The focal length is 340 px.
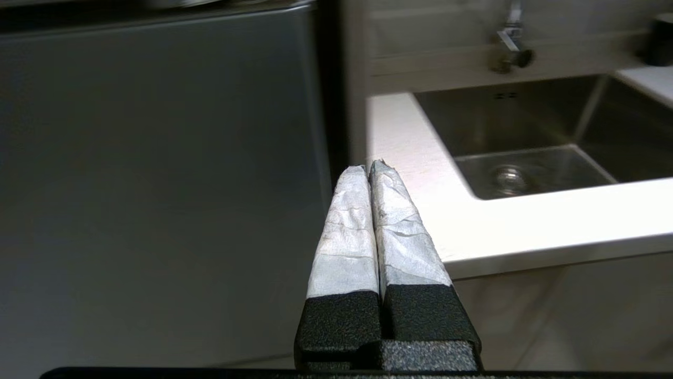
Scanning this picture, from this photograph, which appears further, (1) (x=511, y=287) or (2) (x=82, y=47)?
(1) (x=511, y=287)

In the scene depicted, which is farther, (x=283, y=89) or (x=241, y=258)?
(x=241, y=258)

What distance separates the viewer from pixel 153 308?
27.5 centimetres

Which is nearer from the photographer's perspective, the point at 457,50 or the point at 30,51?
the point at 30,51

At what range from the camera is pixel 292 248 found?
0.257 meters

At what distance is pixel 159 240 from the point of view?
0.230 metres

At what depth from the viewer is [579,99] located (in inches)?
34.28

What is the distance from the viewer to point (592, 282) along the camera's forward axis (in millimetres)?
503

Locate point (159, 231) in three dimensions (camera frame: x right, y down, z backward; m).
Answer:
(-0.118, 0.024, -0.225)

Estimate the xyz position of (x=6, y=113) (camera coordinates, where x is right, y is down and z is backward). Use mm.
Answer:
(-161, -40, -164)

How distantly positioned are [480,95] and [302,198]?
753 mm

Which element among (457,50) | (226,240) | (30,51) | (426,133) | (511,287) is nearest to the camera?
(30,51)

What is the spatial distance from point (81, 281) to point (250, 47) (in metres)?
0.212

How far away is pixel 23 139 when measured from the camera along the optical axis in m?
0.174

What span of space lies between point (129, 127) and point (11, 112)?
0.051 meters

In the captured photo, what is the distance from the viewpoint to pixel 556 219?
1.542 ft

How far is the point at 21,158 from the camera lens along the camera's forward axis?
0.180 metres

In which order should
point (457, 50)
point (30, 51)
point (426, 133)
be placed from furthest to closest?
point (457, 50)
point (426, 133)
point (30, 51)

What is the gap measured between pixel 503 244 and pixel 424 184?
0.152 meters

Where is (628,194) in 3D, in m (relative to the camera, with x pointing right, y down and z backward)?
(0.426, -0.003, -0.496)

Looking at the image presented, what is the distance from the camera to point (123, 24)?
14.8 centimetres

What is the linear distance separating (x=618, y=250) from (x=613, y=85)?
1.875 ft

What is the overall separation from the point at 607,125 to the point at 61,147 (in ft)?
3.484
